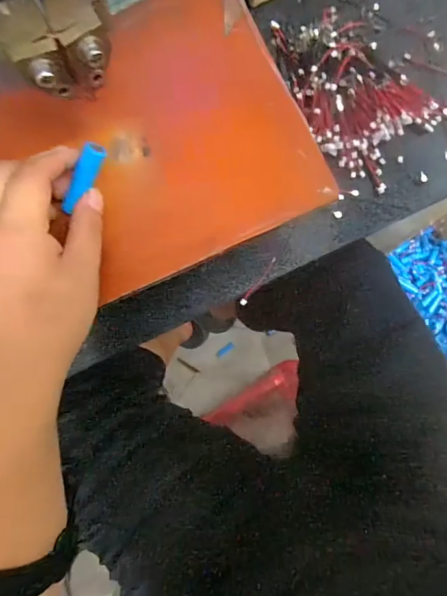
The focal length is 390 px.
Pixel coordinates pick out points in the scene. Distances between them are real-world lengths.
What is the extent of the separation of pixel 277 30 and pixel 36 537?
49.1 cm

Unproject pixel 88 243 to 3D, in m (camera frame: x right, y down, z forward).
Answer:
(-0.084, -0.034, 0.245)

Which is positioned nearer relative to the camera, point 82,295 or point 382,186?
point 82,295

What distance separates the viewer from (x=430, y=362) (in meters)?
0.488

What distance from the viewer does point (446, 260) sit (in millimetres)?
916

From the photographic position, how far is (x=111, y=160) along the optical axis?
0.898 ft

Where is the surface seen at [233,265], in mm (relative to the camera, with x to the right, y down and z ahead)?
(10, -31, 381)

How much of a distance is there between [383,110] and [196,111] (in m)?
0.197

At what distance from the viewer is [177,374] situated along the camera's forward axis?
1.039 meters

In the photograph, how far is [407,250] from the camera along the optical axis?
0.889 meters

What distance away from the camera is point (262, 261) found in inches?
14.98

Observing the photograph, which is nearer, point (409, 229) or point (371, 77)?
point (371, 77)

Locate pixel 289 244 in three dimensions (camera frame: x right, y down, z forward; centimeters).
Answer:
(6.4, -5.2, 38.2)

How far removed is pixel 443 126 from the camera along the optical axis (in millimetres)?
384

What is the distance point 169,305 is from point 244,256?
8.7 cm

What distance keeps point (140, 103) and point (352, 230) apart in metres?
0.223

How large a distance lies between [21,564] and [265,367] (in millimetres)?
867

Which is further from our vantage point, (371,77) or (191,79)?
(371,77)

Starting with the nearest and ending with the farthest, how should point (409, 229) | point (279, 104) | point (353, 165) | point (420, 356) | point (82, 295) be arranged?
1. point (82, 295)
2. point (279, 104)
3. point (353, 165)
4. point (420, 356)
5. point (409, 229)

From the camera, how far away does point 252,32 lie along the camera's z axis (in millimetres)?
288

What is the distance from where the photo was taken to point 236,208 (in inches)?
11.32

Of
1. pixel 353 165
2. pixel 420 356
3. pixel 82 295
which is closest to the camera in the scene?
pixel 82 295

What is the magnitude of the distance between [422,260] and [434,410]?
51.1 centimetres
